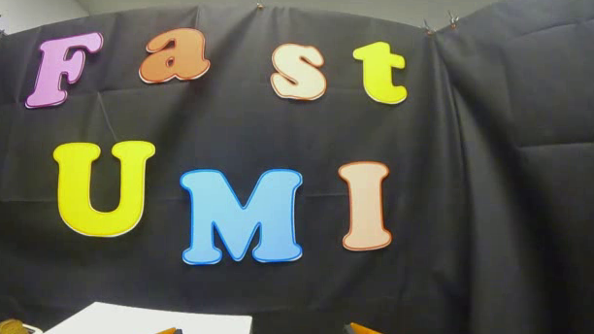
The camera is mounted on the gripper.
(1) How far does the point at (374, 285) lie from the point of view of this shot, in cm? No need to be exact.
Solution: 86 cm.
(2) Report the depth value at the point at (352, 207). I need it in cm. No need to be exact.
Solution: 89 cm.
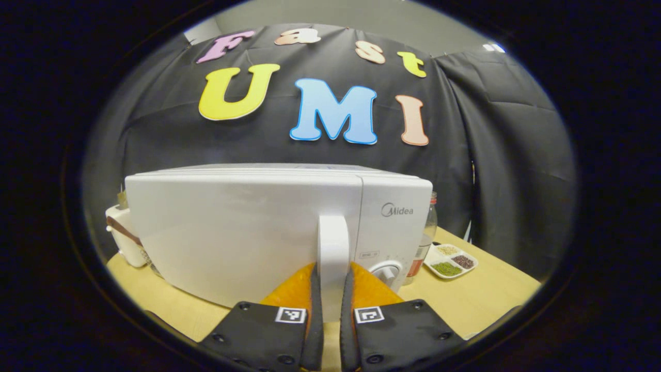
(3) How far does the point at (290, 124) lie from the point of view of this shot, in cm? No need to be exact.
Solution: 55 cm.
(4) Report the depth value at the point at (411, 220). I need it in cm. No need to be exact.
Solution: 15 cm.
